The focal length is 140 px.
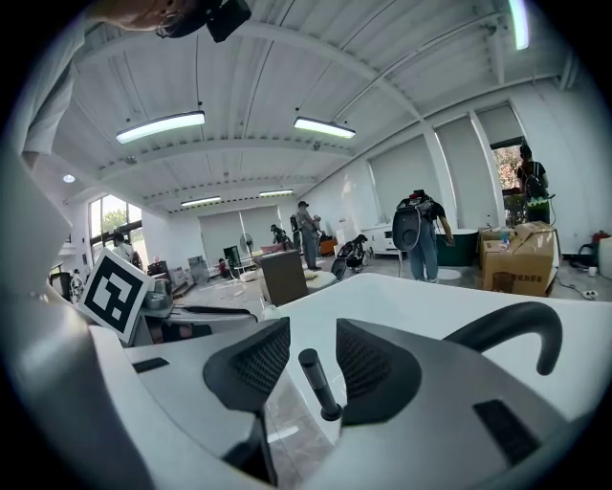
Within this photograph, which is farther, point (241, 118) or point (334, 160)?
point (334, 160)

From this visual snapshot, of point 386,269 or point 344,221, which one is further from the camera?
point 344,221

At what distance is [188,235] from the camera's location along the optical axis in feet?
15.428

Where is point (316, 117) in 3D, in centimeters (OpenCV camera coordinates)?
(23.5, -271.8, 245.9)

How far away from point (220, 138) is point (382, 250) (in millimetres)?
4695

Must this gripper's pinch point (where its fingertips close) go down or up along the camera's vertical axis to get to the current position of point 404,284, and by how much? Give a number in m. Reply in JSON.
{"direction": "down", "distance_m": 0.188}

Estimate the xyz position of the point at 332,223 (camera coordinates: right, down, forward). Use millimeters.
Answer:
(1116, -927, 6006)

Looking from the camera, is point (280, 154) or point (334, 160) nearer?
point (280, 154)

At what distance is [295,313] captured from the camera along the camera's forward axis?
79.3cm

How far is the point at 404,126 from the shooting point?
2.630 metres

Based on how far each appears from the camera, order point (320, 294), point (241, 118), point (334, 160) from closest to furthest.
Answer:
point (320, 294)
point (241, 118)
point (334, 160)

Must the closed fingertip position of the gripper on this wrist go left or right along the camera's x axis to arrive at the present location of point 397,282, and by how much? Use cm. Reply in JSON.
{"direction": "right", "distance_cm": 58.8}

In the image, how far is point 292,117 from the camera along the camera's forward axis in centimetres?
233.2

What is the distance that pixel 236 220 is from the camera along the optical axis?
5270 millimetres

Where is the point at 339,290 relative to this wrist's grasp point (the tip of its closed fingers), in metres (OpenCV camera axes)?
(0.236, 0.251, 0.827)

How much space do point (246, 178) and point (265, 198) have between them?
1.199 metres

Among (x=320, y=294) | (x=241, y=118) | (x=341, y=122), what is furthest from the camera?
(x=341, y=122)

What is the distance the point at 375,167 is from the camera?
4.026 m

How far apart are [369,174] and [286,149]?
8.837 feet

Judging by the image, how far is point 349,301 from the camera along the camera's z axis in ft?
2.828

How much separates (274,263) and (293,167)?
162.80 inches

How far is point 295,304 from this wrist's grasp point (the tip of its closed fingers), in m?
0.794

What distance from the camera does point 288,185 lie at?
5623 millimetres

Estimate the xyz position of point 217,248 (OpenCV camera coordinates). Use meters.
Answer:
(-3.347, 0.113, 4.967)

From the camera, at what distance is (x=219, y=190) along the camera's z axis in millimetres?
4316

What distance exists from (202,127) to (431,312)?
12.471ft

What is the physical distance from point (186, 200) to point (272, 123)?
3.991 meters
